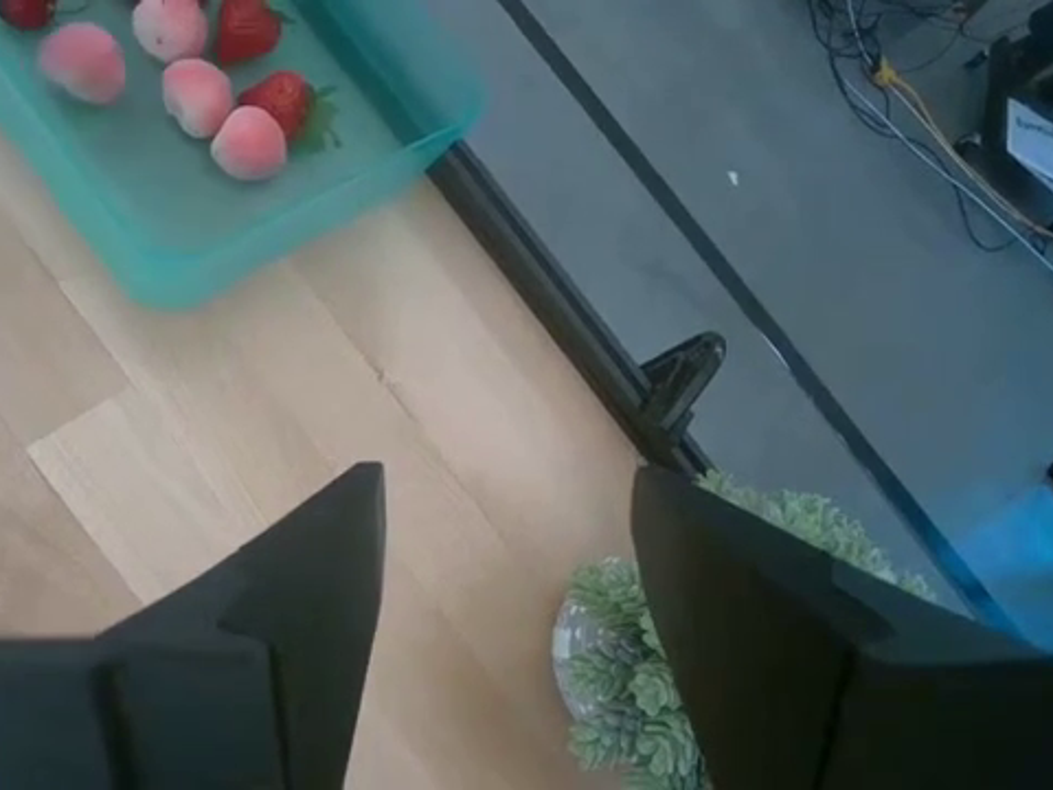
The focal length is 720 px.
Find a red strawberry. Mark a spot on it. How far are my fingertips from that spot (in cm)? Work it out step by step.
Where the fingertips would meet: at (514, 515), depth ≈ 10.9 cm
Red strawberry: at (253, 36), depth ≈ 35.2 cm
Forward = object depth - fingertip depth = 35.2 - 10.9 = 24.3 cm
Right of the fingertips ≈ -10.6 cm
Down from the fingertips ≈ -19.6 cm
Straight-line distance = √(forward² + right² + down²) = √(24.3² + (-10.6)² + (-19.6)²) = 33.0 cm
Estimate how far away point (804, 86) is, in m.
2.187
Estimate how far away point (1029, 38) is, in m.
2.611
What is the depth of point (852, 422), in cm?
179.5
